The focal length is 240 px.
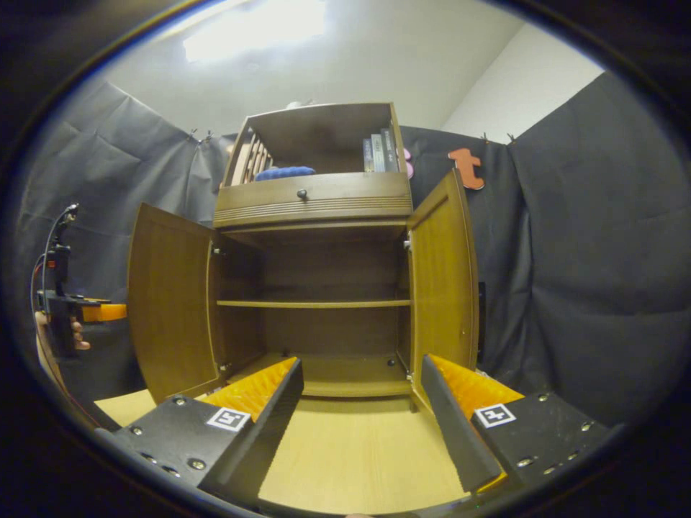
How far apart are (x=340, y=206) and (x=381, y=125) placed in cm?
54.7

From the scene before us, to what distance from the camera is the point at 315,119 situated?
77.2 centimetres

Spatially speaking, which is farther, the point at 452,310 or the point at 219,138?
the point at 219,138

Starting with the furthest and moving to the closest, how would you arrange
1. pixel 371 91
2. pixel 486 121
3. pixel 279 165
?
pixel 371 91, pixel 486 121, pixel 279 165

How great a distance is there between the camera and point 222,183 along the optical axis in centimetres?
61.6

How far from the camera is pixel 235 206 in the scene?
587 mm

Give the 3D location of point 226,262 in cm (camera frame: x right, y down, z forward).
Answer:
(-35.7, 0.9, 62.8)

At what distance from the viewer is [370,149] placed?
0.746m

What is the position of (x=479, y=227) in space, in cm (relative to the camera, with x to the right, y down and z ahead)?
(62.8, -17.2, 94.8)

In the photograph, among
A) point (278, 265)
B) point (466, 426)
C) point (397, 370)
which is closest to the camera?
point (466, 426)

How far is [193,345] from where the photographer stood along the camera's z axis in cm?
44.8

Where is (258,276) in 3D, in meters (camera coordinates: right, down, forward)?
(-0.347, 0.078, 0.875)

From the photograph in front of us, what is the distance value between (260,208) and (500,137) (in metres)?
1.732

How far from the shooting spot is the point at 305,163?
1.075 meters

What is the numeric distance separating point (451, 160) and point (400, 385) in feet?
3.882

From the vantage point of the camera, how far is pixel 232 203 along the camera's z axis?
0.589 m

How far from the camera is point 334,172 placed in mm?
1123

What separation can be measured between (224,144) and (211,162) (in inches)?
5.38

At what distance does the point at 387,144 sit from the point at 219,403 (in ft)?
2.839

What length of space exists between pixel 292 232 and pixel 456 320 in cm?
49.3

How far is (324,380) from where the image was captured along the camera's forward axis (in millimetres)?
665

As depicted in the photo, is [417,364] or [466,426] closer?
[466,426]

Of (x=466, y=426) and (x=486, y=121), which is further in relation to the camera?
(x=486, y=121)
